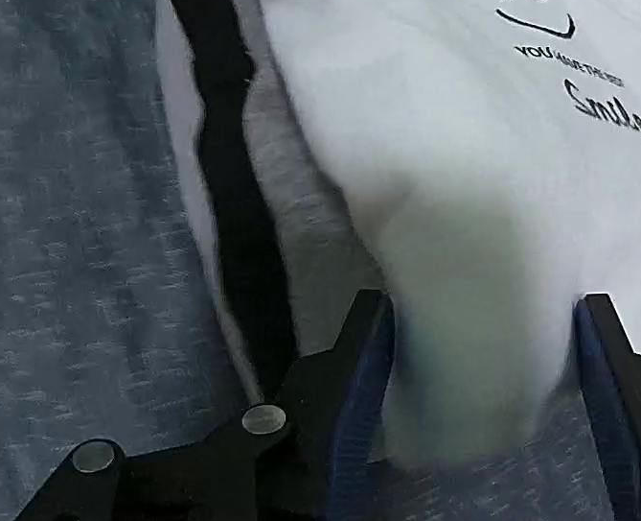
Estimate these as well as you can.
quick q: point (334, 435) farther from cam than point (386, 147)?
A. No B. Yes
A. No
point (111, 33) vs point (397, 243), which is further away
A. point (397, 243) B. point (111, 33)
B. point (111, 33)
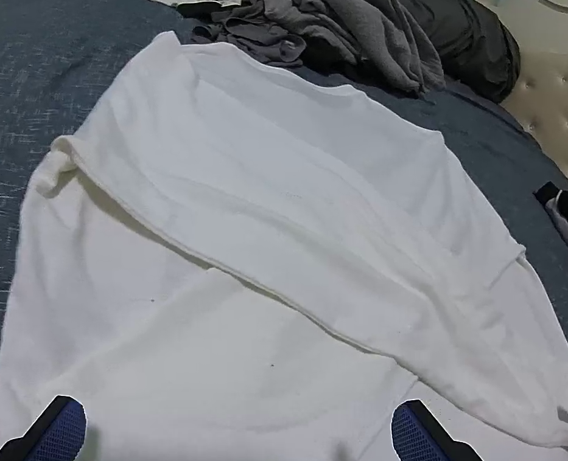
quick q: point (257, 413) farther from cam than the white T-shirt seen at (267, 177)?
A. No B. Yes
A. No
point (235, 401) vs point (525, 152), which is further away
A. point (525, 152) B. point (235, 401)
A. point (525, 152)
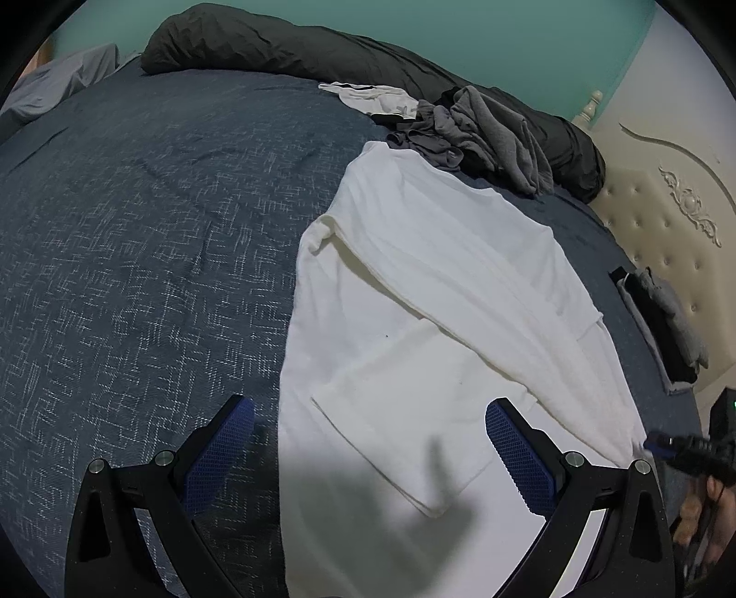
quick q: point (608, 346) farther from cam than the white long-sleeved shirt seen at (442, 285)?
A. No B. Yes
B. Yes
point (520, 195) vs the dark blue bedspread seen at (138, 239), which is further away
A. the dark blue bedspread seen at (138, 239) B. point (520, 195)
B. point (520, 195)
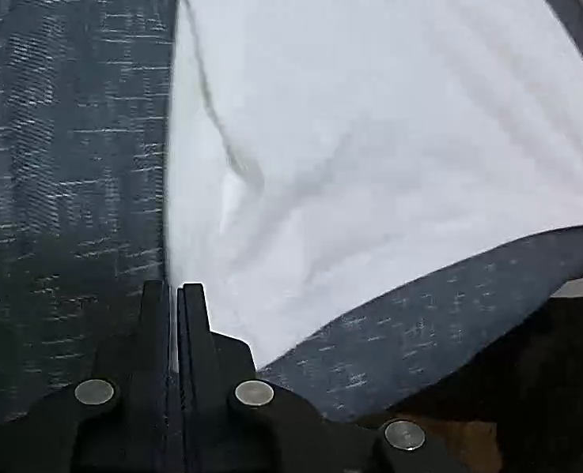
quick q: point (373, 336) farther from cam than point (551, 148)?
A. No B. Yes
A. No
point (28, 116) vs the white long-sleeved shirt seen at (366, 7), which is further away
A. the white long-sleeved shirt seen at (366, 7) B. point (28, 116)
A. the white long-sleeved shirt seen at (366, 7)
